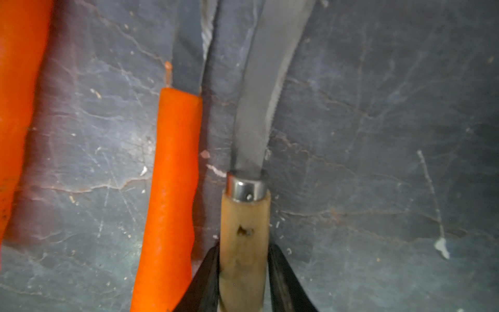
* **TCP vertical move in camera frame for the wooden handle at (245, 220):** up
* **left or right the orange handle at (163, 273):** left
